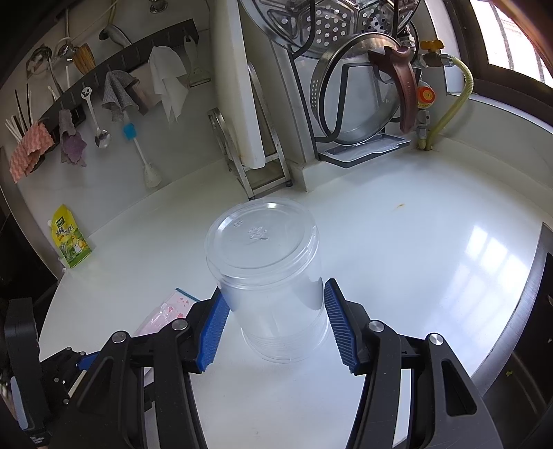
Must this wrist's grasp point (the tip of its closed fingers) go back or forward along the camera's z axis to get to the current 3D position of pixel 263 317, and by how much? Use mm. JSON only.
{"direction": "back", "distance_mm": 37}

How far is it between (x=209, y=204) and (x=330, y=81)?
317 mm

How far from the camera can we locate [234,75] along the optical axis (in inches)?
7.77

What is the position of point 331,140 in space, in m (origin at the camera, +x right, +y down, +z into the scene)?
(0.074, -0.131, 0.263)

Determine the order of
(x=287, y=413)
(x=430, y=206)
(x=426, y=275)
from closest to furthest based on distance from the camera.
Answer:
(x=287, y=413) < (x=426, y=275) < (x=430, y=206)

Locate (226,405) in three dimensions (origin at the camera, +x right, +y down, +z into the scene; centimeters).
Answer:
(-4.1, 13.7, 12.7)

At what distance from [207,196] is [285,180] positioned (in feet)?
0.606

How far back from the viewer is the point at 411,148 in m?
0.368

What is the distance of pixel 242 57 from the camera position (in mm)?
182

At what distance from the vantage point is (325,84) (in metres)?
0.191

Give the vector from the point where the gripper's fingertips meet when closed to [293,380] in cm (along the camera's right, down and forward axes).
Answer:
(1.1, 7.4, 0.6)

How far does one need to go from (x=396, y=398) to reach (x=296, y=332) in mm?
72

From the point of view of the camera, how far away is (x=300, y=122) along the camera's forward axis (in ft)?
0.931

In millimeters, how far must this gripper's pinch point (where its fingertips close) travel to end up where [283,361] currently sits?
62

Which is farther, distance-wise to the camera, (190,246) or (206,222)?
(206,222)

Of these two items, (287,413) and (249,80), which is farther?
(249,80)

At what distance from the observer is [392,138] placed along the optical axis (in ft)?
0.995

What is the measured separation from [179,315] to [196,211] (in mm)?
243

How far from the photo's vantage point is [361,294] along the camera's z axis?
17.8 centimetres

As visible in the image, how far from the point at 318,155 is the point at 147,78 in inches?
16.94

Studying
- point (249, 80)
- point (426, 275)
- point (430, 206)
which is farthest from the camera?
point (430, 206)

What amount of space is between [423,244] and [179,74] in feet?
1.697

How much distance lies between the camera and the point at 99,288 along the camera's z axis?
302 millimetres

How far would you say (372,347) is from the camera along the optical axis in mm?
65

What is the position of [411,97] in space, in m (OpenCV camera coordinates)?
(0.157, -0.164, 0.173)

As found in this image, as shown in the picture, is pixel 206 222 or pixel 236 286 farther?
pixel 206 222

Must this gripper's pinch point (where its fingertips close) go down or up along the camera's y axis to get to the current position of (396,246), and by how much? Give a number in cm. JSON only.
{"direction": "up", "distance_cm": 2.5}
